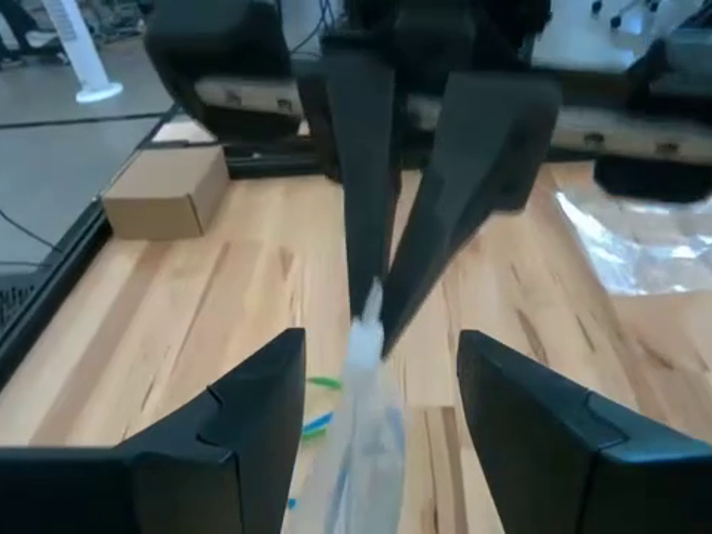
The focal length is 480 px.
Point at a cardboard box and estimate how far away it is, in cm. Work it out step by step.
Position in the image: (163, 198)
Edge pixels: (102, 196), (224, 192)
Apparent size = √((224 − 102)² + (196 − 192)²) = 122 px
Actual size ≈ 12.7 cm
Distance = focal length × actual size ÷ apparent size = 480 × 12.7 ÷ 122 = 50.0 cm
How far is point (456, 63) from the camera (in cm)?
14.4
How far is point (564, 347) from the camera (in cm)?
35.8
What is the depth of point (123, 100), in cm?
291.5
